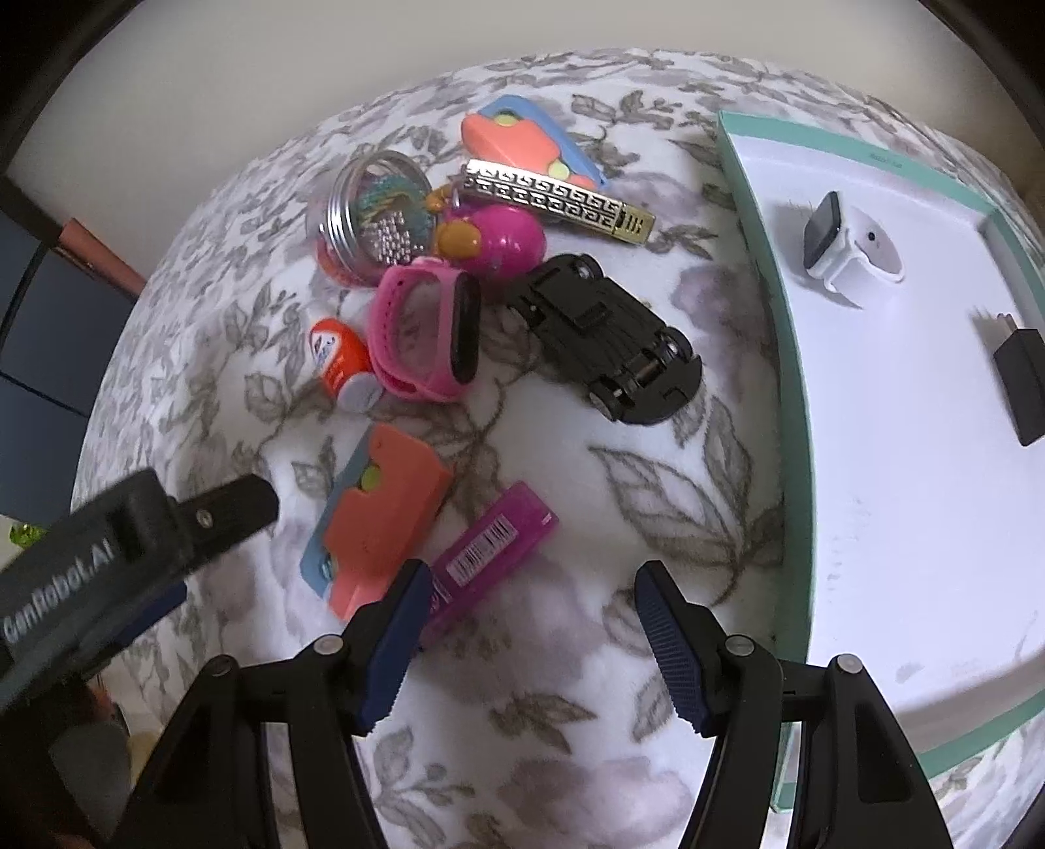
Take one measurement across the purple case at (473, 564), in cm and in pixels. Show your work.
Real span ≈ 2.0 cm
Opposite edges: (453, 544), (494, 586)
Span in pixels = √((494 − 453)² + (586 − 544)²) = 59 px
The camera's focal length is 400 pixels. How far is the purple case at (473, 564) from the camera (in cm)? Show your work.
Distance = focal length × real span ÷ span in pixels = 400 × 2.0 ÷ 59 = 13.6 cm
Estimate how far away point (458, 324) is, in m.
0.140
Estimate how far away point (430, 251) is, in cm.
17.7
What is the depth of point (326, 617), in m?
0.147
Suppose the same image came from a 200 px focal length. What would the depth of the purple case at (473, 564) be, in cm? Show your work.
Distance = focal length × real span ÷ span in pixels = 200 × 2.0 ÷ 59 = 6.8 cm
